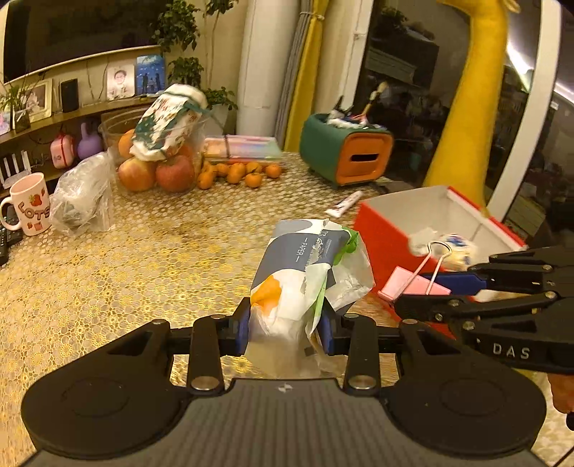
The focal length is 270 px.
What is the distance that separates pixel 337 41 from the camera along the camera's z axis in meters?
1.30

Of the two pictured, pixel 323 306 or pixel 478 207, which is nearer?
pixel 323 306

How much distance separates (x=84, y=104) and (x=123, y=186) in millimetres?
1498

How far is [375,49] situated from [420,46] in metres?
0.61

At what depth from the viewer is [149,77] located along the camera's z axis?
139.9 cm

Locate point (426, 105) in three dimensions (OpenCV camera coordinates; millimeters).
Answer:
(1345, -1256, 2049)

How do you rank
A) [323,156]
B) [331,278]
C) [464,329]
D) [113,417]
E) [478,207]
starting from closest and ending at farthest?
[113,417] < [464,329] < [331,278] < [478,207] < [323,156]

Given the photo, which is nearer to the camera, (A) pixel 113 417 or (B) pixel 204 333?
(A) pixel 113 417

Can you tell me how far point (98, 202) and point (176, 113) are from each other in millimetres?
221

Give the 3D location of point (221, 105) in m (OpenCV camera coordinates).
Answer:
(-0.397, -0.851, 1.538)

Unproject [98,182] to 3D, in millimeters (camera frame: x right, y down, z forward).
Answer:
(-341, -105, 402)

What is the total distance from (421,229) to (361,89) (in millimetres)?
1454

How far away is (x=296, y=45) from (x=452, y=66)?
174.8cm

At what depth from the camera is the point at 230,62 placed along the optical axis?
4.984 feet

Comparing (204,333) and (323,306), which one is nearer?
(204,333)

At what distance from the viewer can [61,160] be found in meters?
1.13

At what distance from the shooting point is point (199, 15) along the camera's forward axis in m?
1.19

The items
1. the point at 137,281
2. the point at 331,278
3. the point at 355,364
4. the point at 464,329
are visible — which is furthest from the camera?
the point at 137,281

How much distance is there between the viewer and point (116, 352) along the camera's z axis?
66 mm

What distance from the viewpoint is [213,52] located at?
141.2cm

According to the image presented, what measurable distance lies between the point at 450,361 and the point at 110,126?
0.63 m

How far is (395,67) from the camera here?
5.328 feet

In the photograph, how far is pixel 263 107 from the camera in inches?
62.69
